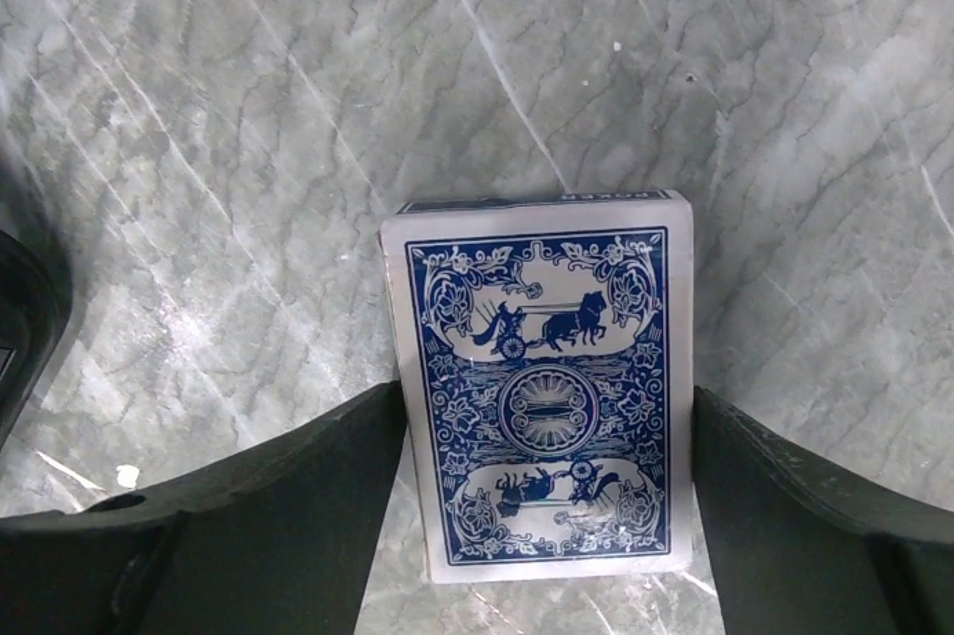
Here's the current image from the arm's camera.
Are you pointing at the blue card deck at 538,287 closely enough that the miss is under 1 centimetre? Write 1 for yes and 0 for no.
0
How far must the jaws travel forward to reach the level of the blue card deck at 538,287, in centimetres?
That'd be 0.6 centimetres.
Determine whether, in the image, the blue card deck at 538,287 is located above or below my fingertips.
In the image, the blue card deck at 538,287 is above the fingertips.
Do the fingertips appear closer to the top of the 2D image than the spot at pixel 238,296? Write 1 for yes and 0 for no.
0.
